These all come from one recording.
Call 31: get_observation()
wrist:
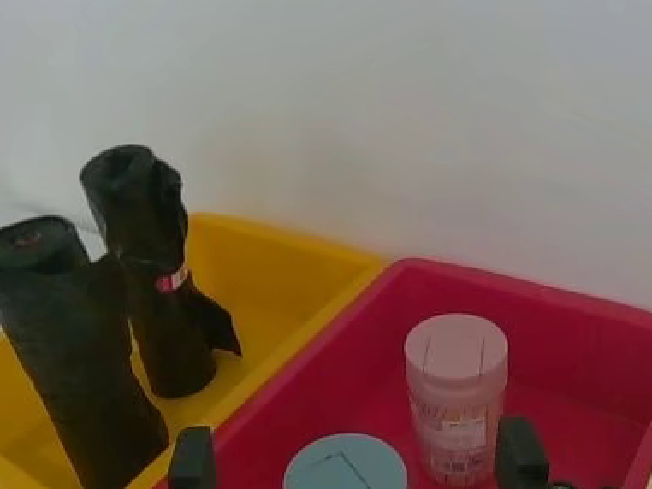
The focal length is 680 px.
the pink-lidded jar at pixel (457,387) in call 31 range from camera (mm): 306
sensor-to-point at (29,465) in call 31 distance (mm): 393
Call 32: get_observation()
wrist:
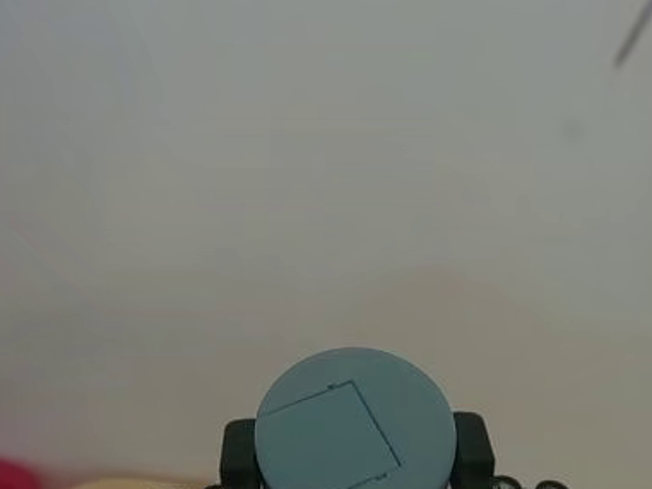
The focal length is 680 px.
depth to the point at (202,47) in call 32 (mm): 237
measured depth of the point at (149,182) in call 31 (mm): 363
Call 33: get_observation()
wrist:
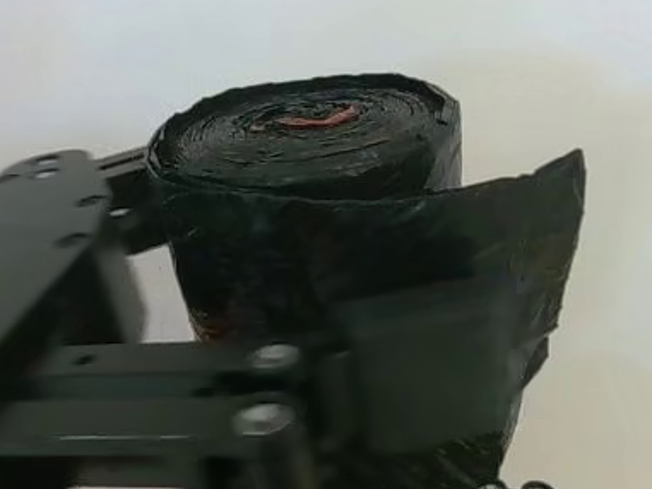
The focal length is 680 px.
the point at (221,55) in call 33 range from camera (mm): 251
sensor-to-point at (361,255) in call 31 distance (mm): 434
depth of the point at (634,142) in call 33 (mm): 212
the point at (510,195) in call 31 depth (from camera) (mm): 375
